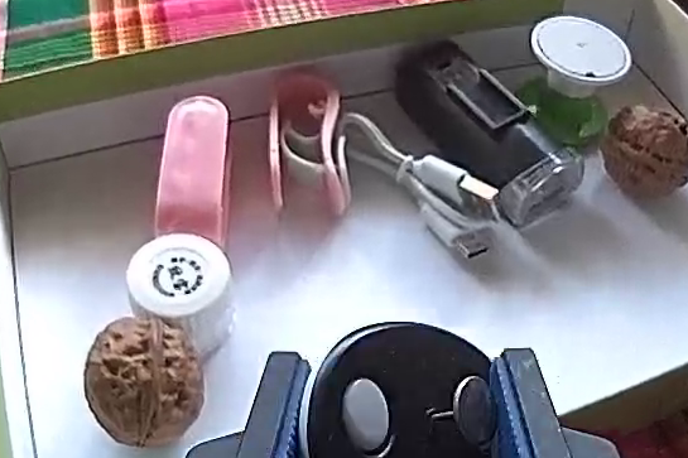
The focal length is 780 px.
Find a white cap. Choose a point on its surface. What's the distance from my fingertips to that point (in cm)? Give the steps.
Where the fingertips would meet: pixel (396, 378), depth ≈ 13.1 cm
White cap: pixel (177, 276), depth ≈ 18.6 cm
Ahead = object depth - fingertip depth = 18.6 - 13.1 = 5.5 cm
Right of the fingertips ≈ -5.4 cm
Down from the fingertips ≈ -1.0 cm
Straight-line distance = √(ahead² + right² + down²) = √(5.5² + (-5.4)² + (-1.0)²) = 7.8 cm
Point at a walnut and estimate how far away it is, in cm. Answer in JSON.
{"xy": [142, 379], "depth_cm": 16.0}
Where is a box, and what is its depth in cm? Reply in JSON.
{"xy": [639, 305], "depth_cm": 21.6}
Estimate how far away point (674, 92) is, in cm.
28.0
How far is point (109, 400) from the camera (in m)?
0.158
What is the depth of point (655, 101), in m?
0.282
